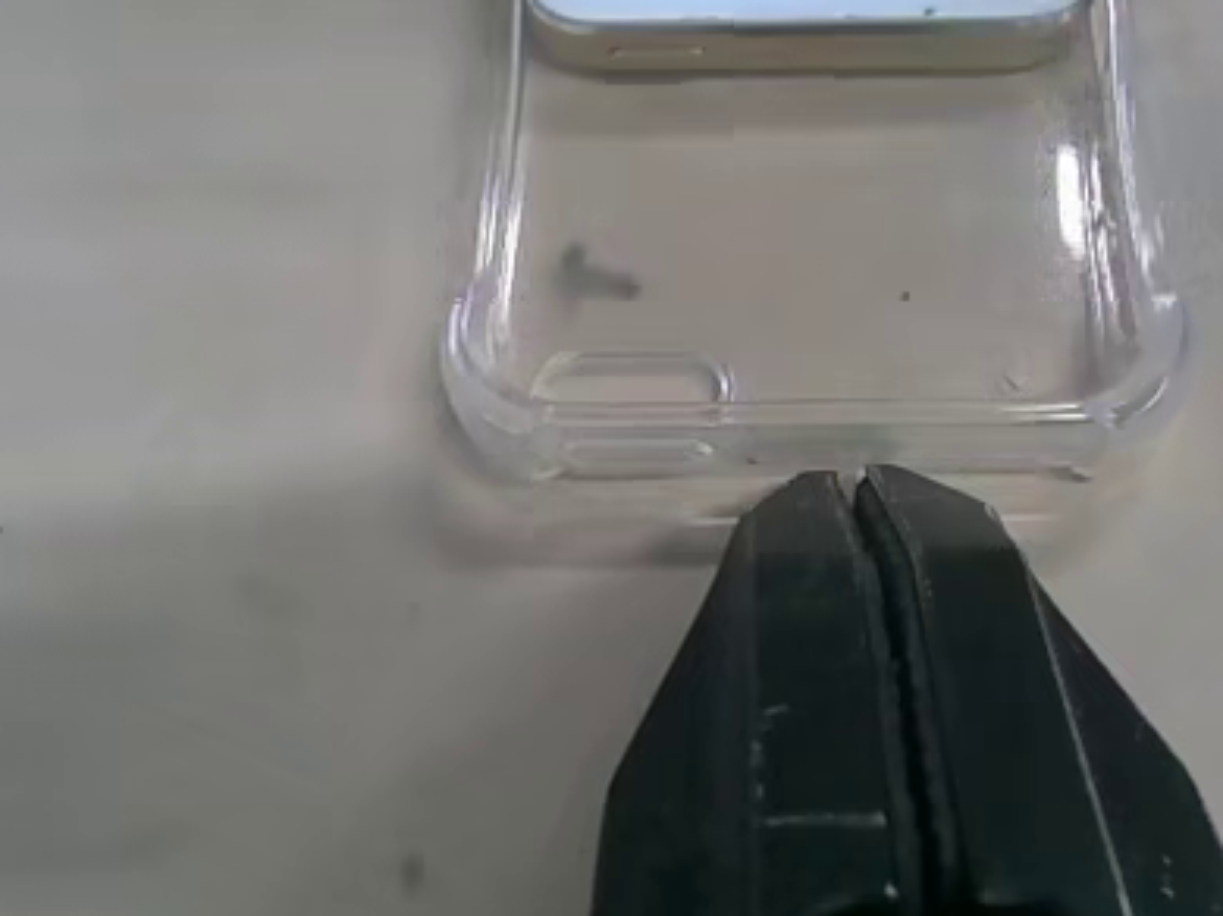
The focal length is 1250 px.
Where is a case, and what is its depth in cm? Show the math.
Pixel: (744, 277)
Opposite edges: (484, 181), (1129, 85)
Size in pixels = sqrt((1129 - 484)^2 + (181 - 85)^2) = 652 px
True size: about 6.2 cm
Depth = focal length * true size / size in pixels = 1250 * 6.2 / 652 = 11.9 cm
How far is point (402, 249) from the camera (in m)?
0.117
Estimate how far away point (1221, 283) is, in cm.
11.2
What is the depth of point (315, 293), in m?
0.116
